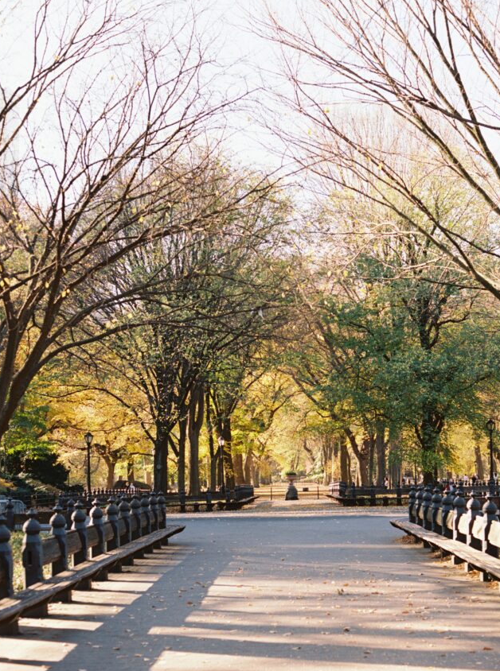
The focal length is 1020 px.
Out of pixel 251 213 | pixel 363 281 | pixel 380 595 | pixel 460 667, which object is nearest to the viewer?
pixel 460 667

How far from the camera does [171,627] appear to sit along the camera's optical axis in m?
10.2

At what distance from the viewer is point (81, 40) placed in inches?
710

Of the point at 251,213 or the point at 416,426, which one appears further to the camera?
the point at 416,426

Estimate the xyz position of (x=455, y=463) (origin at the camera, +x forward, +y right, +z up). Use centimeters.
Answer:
(4411, 895, -556)

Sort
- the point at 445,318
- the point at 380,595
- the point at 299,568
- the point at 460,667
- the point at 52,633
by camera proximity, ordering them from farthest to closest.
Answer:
1. the point at 445,318
2. the point at 299,568
3. the point at 380,595
4. the point at 52,633
5. the point at 460,667

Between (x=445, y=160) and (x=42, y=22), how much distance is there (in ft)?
26.8

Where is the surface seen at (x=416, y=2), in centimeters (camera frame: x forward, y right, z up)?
(1259, 206, 412)

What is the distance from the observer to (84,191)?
1949 cm

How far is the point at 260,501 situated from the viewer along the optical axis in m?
62.5

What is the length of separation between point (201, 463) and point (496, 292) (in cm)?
6490

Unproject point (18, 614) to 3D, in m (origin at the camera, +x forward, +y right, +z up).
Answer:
(9.40, -2.13, -2.58)

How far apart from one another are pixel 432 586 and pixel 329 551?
6.41 metres

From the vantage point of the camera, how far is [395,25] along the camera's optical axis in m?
12.8

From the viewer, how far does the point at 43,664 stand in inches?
328

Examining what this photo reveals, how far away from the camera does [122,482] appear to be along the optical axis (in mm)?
67644

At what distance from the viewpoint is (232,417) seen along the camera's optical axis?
55.5m

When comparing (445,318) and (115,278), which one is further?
(445,318)

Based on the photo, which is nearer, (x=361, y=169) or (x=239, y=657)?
(x=239, y=657)

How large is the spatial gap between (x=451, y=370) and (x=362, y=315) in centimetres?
459

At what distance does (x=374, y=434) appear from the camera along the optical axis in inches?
1804

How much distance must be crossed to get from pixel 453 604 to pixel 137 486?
177 ft

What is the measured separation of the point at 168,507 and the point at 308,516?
8.44m
